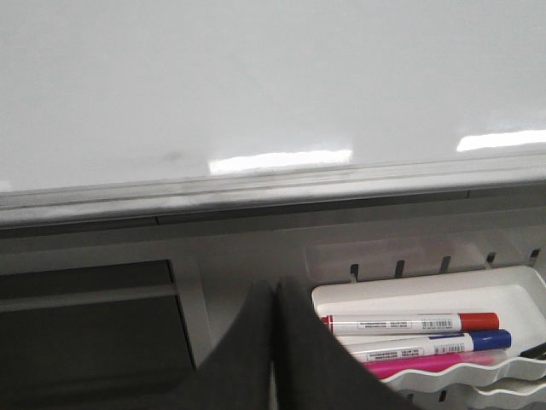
Q: Would the red marker seen at (344,325) remain out ahead of the end effector after it moves 10 centimetres forward?
A: Yes
B: No
A: A
Q: Measure the sideways offset of the white tray seen at (513,292) from the jaws.
A: 21 centimetres right
B: 21 centimetres left
A: A
Q: Which way should the end effector shift to line up with the red marker seen at (344,325), left or right?
A: left
B: right
A: B
Q: In the robot's wrist image, does the tool tip move up or down to aim at the red marker seen at (344,325)?
A: up
B: down
A: B
